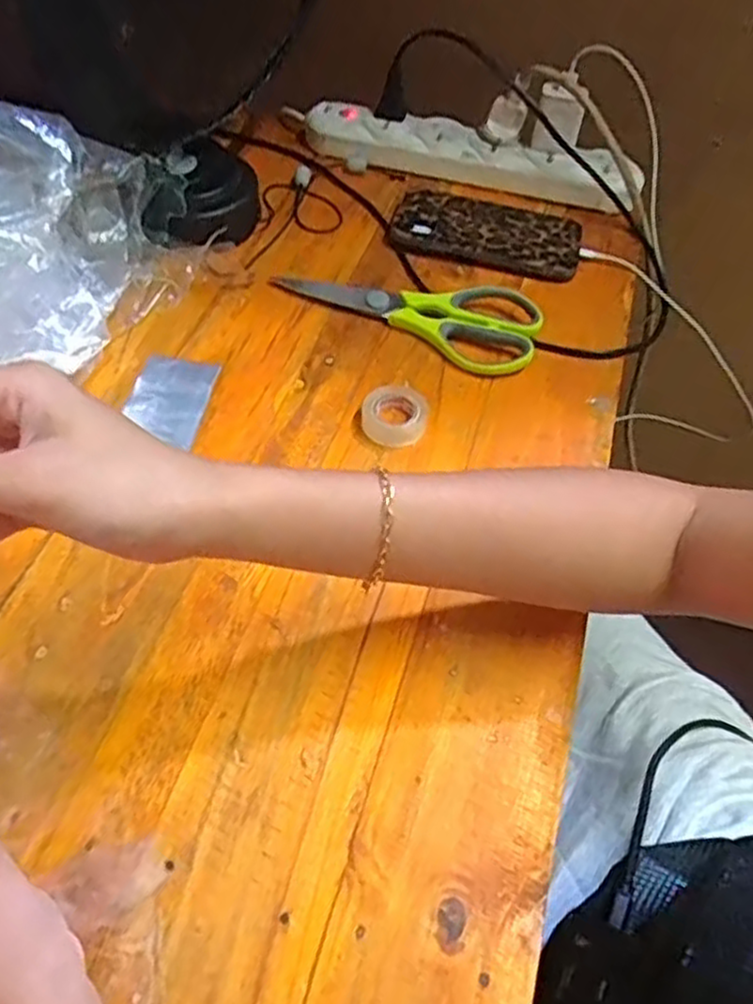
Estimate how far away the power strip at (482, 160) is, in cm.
64.0
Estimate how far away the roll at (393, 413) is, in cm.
47.6
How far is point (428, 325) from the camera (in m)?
0.532
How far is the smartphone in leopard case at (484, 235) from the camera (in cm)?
60.1
